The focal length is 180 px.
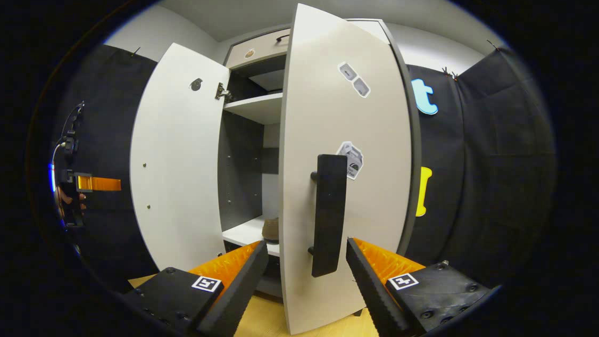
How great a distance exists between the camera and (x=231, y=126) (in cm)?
51.3

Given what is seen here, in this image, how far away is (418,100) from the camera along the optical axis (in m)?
0.751

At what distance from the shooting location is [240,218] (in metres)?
0.566

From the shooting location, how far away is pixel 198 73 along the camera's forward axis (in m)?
0.336

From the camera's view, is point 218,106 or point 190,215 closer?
point 190,215

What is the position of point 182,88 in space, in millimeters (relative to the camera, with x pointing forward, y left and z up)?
(304, 293, 223)

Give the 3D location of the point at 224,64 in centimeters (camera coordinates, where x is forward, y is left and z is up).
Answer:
(44.9, 26.6, 41.0)

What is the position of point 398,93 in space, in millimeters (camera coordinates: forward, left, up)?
(276, -202, 174)

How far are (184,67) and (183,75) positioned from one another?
2.6 cm

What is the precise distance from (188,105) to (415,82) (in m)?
1.168

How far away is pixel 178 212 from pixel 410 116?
57.9 centimetres

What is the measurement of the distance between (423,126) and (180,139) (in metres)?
1.093

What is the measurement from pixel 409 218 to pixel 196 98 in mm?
606

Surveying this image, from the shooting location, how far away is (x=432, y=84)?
2.300ft

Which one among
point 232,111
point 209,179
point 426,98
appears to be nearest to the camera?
point 209,179

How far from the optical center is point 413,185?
291 millimetres

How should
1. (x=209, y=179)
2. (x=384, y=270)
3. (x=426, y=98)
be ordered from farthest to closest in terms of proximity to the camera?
1. (x=426, y=98)
2. (x=209, y=179)
3. (x=384, y=270)

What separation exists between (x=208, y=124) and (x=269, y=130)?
12.69 inches

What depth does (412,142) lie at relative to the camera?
0.290m

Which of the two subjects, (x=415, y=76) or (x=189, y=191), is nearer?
(x=189, y=191)

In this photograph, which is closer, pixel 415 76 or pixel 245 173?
pixel 245 173

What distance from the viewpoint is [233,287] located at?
6.9 cm

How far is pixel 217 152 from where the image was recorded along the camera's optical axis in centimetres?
45.1
